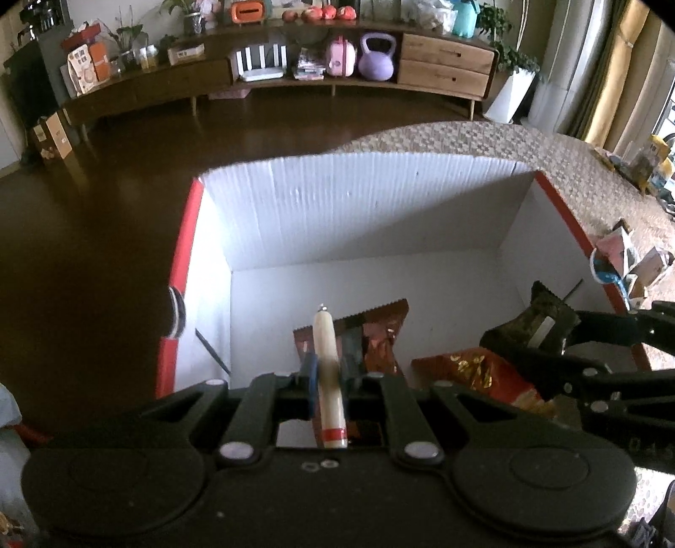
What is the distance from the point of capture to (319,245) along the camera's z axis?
0.874 ft

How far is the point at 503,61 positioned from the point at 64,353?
228.6cm

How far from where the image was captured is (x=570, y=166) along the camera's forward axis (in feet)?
1.405

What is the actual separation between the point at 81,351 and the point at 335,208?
1017mm

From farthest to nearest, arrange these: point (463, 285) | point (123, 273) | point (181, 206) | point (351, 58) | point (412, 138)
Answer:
point (351, 58) > point (181, 206) > point (123, 273) > point (412, 138) > point (463, 285)

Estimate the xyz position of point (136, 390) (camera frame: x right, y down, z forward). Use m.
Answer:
(-0.557, 0.296, 0.739)

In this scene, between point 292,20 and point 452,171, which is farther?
point 292,20

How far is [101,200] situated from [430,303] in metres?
1.499

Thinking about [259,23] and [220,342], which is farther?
[259,23]

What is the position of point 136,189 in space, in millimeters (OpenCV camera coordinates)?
(-861, -432, 1153)

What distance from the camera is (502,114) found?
1419 millimetres

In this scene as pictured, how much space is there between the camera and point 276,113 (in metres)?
1.429

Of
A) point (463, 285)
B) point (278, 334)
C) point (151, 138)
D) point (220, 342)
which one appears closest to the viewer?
point (220, 342)

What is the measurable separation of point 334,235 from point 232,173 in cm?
10.0

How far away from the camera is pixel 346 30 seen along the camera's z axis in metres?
1.171

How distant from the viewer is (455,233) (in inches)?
10.81

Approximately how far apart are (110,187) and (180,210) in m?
0.522

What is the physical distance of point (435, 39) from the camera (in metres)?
1.090

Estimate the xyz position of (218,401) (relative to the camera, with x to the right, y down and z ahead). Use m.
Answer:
(-0.033, 0.034, 0.084)

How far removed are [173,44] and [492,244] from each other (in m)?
1.738

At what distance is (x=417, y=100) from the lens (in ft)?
5.037

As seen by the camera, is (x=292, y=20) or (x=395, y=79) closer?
(x=292, y=20)

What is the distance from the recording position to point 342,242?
26.7 centimetres
